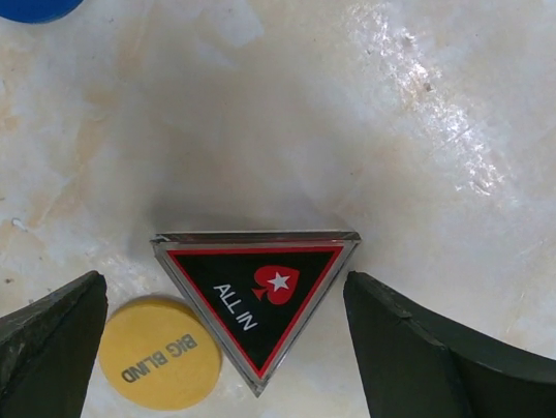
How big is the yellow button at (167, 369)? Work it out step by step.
Real size ≈ 4.8 cm
Edges: (121, 308), (194, 404)
Size in the image = √((194 − 121)² + (404 − 308)²) = 121 px
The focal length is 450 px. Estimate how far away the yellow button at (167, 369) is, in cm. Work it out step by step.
Distance from the camera = focal length × real size / size in the image = 450 × 4.8 / 121 = 17.9 cm
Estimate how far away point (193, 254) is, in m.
0.150
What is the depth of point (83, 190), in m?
0.156
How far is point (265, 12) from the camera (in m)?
0.132
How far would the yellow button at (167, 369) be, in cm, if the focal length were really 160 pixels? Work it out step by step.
Distance from the camera = focal length × real size / size in the image = 160 × 4.8 / 121 = 6.3 cm
